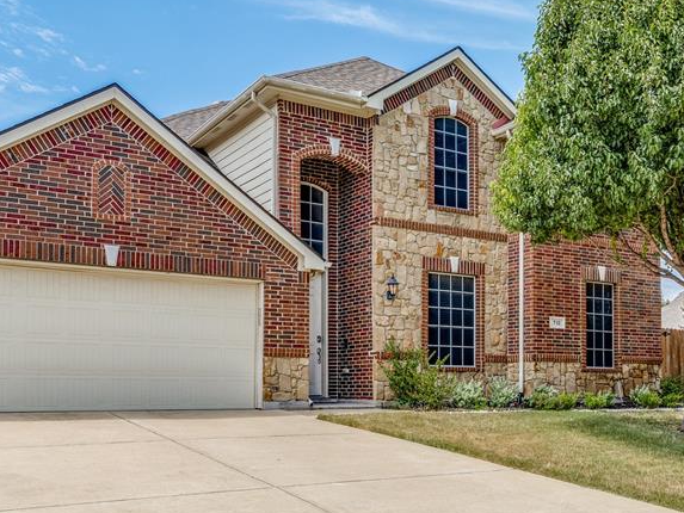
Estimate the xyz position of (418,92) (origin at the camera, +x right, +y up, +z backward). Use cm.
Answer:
(148, 318, -1691)

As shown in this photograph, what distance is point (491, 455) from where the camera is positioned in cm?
948

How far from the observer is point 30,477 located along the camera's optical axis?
286 inches

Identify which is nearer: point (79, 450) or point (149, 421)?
point (79, 450)

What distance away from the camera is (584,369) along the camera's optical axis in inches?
720

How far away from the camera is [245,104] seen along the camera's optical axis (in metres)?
15.9

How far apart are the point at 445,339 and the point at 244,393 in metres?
4.86

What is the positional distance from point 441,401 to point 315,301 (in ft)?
9.71

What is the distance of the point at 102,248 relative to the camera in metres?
12.3

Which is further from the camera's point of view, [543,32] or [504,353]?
[504,353]

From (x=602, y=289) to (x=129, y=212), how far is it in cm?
1078

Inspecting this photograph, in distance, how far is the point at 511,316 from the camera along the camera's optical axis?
1774 centimetres

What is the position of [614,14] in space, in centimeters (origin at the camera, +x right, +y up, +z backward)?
(341, 304, -1099)

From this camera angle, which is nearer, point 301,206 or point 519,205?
point 519,205

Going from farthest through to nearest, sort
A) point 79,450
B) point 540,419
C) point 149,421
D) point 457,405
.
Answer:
point 457,405, point 540,419, point 149,421, point 79,450

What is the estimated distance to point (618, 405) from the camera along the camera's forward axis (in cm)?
1821

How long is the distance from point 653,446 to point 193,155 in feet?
24.5

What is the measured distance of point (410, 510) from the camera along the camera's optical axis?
6.80 metres

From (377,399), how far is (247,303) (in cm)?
346

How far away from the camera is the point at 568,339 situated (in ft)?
59.0

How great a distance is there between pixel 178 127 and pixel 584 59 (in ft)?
45.4

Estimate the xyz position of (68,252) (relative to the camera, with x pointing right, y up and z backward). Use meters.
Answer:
(-3.77, 0.06, -12.04)

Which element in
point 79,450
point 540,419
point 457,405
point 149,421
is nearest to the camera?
point 79,450
